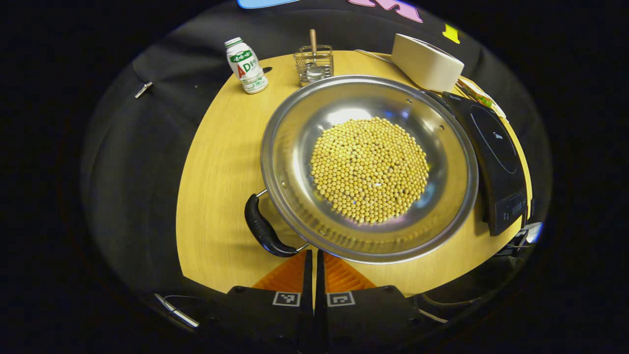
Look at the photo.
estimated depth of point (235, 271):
7.2 inches
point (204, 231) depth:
8.2 inches
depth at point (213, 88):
20.0 inches
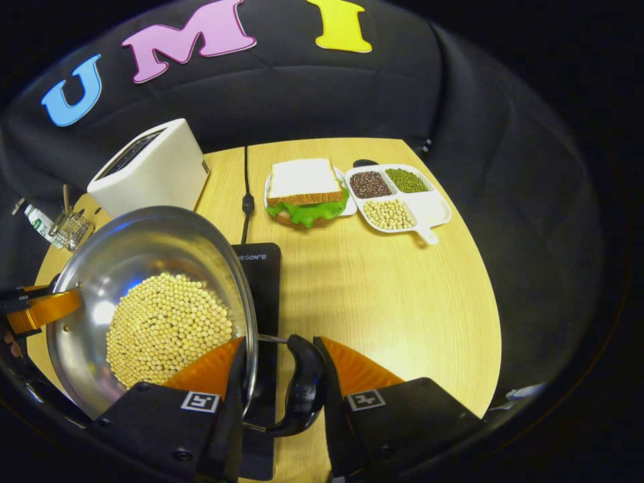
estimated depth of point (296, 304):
9.5 inches
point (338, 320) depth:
9.0 inches
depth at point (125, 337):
5.4 inches
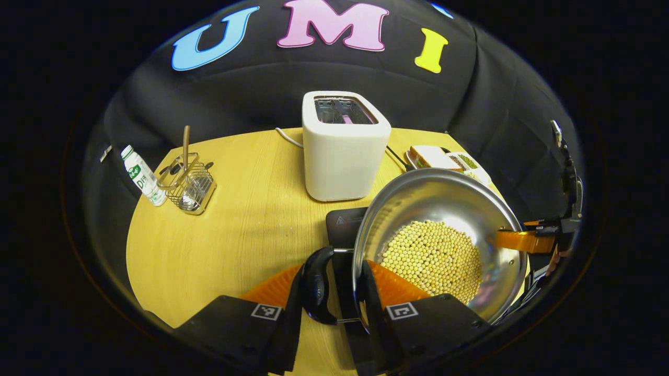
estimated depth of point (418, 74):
16.9 inches
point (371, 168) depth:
9.9 inches
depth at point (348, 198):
12.1 inches
